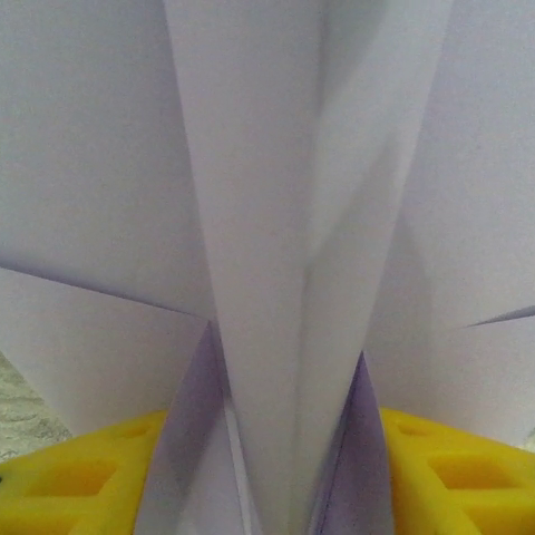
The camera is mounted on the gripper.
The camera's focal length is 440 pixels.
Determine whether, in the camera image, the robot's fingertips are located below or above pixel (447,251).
below
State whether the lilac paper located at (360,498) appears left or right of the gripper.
right
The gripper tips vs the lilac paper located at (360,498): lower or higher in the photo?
higher
